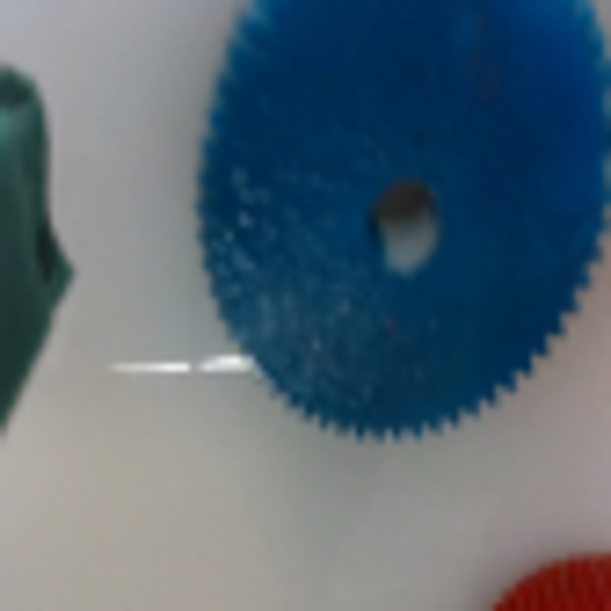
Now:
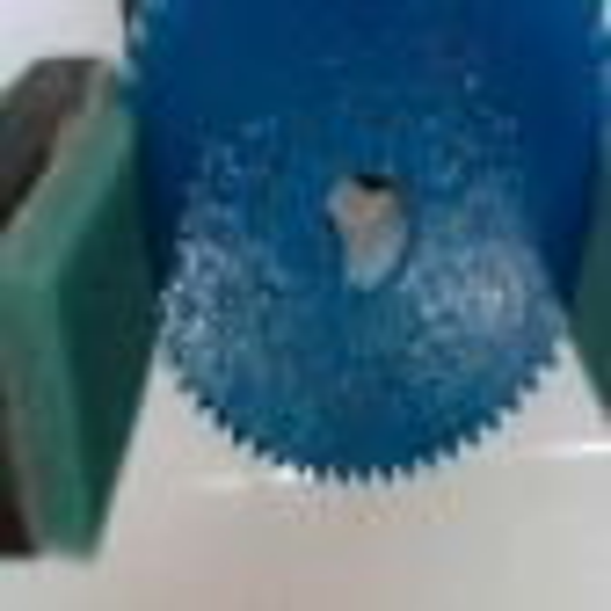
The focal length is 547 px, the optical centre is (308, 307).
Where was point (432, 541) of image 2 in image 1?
out of view
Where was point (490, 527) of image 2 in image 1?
out of view
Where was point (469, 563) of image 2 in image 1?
out of view
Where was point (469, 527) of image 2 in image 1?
out of view
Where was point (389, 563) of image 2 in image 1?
out of view
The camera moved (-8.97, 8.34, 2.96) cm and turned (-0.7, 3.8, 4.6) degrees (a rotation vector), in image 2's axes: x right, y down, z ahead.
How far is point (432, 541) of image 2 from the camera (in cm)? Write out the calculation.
Same point in image 1: out of view, so can't triangulate
Estimated depth ≈ 35.7 cm
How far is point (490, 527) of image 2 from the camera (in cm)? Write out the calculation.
Same point in image 1: out of view, so can't triangulate
Estimated depth ≈ 35.1 cm
